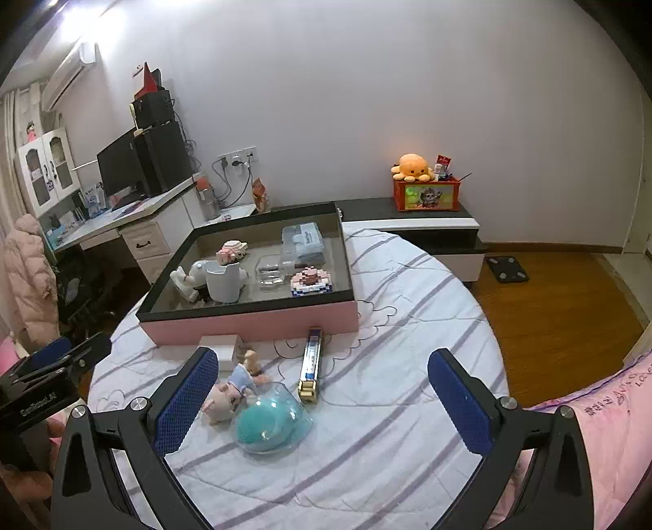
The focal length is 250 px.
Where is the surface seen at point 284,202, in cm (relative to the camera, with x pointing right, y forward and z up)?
(-21.8, 141.6, 45.3)

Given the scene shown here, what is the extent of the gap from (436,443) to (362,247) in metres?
0.299

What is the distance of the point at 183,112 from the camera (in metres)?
1.067

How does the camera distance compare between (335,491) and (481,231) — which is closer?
(335,491)

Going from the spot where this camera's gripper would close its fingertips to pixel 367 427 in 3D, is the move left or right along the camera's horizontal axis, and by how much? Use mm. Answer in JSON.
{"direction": "right", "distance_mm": 38}

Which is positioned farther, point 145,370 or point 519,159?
point 519,159

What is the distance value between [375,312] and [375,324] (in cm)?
1.8

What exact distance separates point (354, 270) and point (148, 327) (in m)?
0.298

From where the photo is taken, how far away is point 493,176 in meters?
1.147

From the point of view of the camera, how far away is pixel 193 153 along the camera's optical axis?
124.0 centimetres

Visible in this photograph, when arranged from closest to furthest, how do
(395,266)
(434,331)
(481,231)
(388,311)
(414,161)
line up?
1. (434,331)
2. (388,311)
3. (395,266)
4. (414,161)
5. (481,231)

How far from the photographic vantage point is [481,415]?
0.192 ft

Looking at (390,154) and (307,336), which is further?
(390,154)

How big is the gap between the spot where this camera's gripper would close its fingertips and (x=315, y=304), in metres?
0.119

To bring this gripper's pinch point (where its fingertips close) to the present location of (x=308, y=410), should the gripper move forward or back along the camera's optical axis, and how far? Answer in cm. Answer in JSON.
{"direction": "forward", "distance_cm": 7.7}

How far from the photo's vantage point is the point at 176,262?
37.0cm

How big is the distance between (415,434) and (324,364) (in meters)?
0.114

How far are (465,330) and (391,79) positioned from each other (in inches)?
49.89

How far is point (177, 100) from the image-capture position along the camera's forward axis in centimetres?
101.6

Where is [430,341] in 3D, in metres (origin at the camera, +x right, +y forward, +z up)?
(0.115, 0.241, -0.064)

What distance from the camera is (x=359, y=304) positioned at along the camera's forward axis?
301 millimetres

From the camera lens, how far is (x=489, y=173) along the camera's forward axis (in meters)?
1.142

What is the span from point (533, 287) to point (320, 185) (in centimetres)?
142.5

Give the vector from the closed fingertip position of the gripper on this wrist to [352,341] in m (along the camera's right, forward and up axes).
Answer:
(0.032, 0.133, -0.028)

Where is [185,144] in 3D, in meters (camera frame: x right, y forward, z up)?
(-0.820, 1.199, 0.815)

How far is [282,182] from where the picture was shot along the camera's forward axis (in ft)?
4.393

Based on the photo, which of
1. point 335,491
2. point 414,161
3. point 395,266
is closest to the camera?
point 335,491
